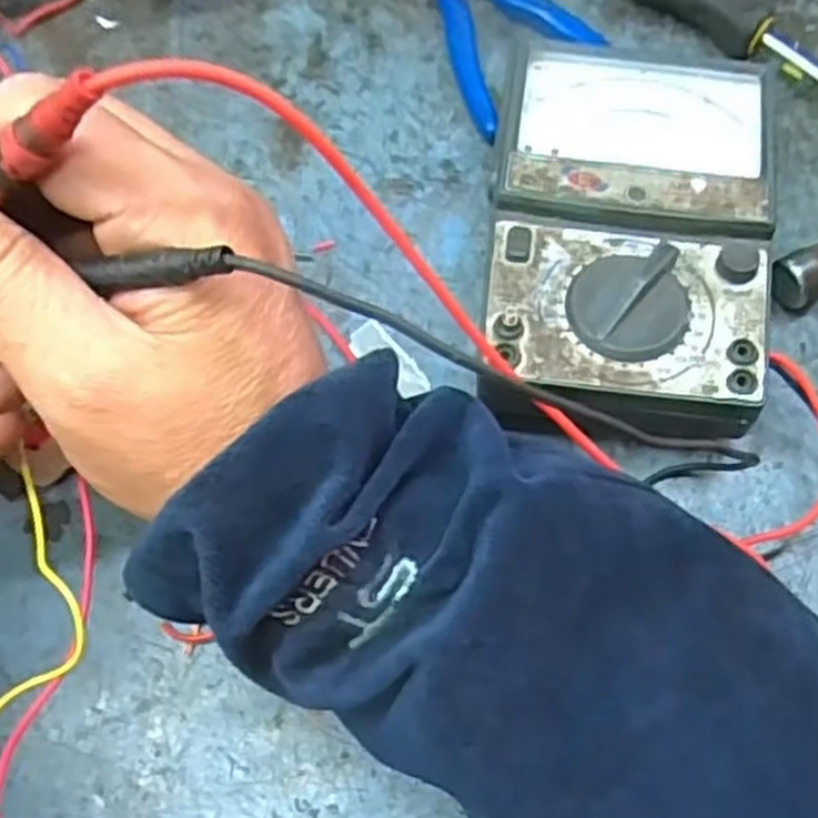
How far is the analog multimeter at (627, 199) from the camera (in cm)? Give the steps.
Opposite edges: (647, 53), (649, 432)
Actual size ≈ 15.8 cm
Size in pixels = √((649 − 647)² + (432 − 53)²) = 379 px
Focal length ≈ 870 px
Depth = focal length × actual size ÷ size in pixels = 870 × 15.8 ÷ 379 = 36.3 cm
